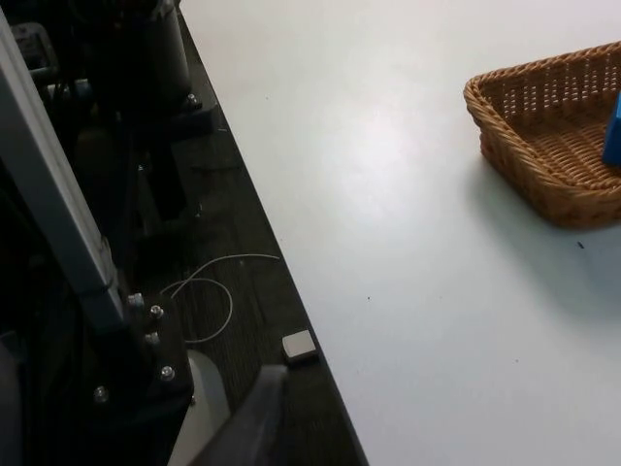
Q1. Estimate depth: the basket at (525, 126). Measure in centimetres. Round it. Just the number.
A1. 63

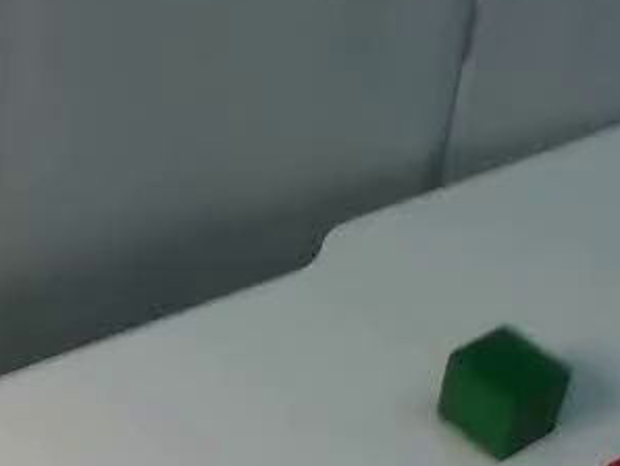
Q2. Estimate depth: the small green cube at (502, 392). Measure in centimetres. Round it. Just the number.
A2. 72

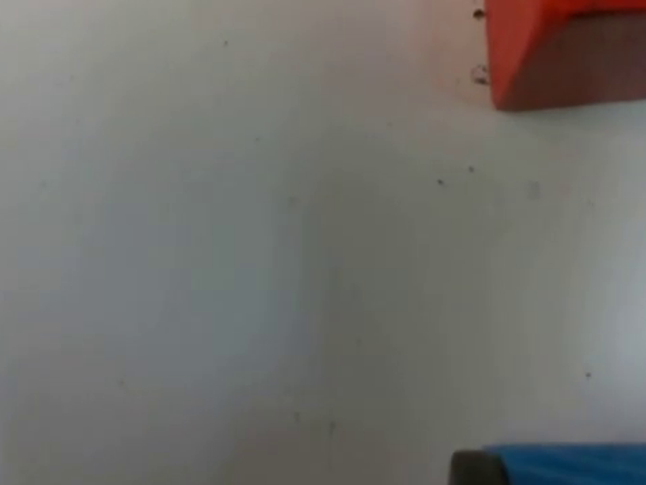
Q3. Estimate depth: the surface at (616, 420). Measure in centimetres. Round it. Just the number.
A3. 15

